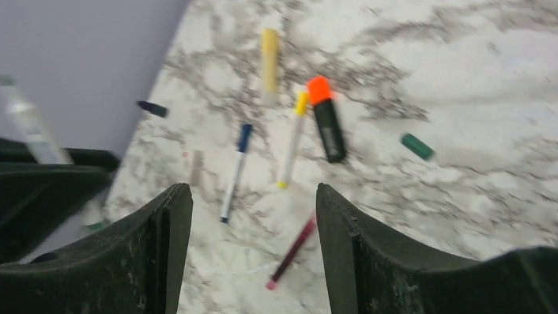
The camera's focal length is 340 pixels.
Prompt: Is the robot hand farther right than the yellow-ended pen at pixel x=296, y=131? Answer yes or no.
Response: no

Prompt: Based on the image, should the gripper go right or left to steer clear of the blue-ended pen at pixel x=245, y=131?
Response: right

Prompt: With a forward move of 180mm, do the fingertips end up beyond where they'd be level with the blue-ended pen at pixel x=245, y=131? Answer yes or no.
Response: no

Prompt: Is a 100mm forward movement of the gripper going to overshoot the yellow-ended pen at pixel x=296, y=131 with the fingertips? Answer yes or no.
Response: no

